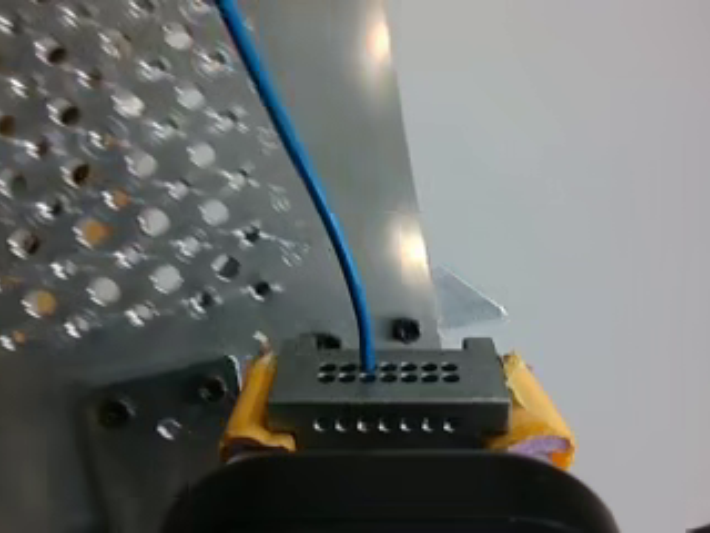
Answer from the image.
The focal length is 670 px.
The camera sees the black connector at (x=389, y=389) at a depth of 0.112 m.
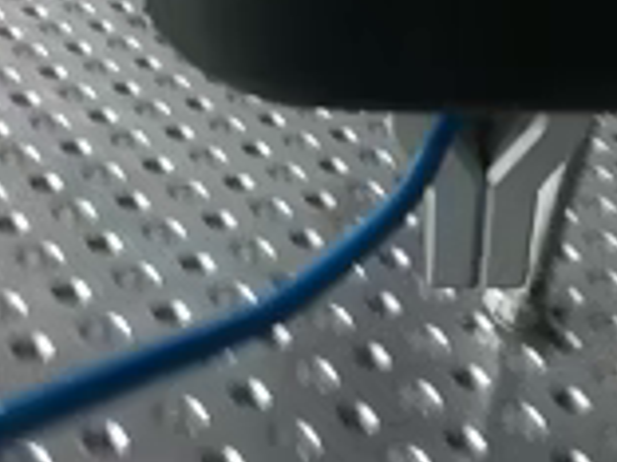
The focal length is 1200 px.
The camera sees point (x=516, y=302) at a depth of 0.256 m.
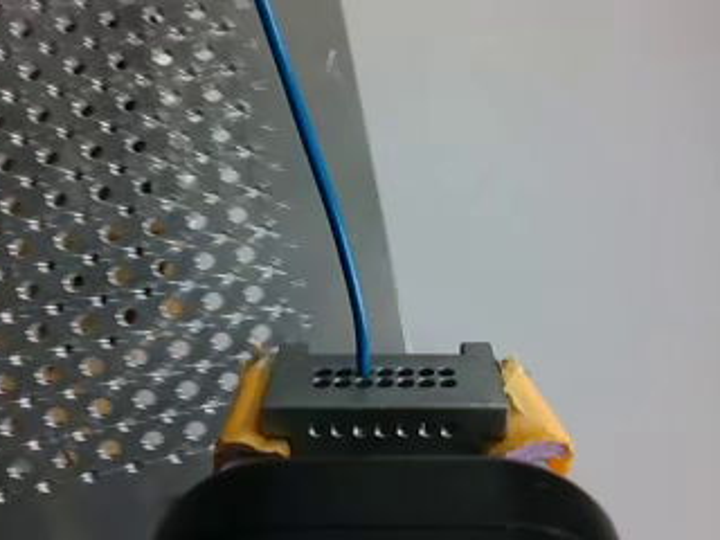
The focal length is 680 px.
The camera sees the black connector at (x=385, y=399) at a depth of 0.112 m.
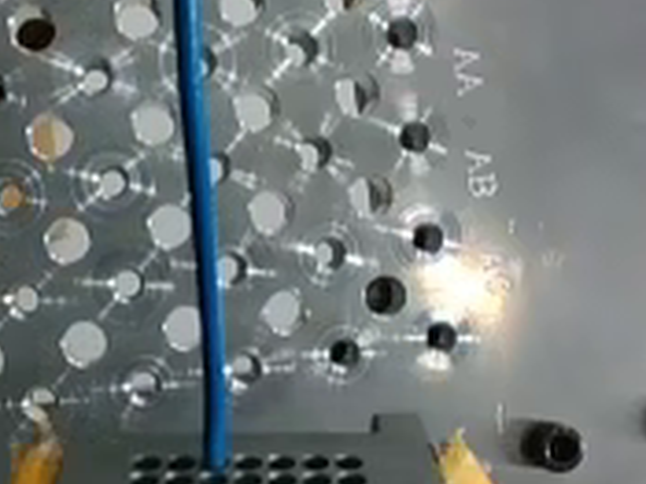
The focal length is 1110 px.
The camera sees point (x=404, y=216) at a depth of 0.223 m.
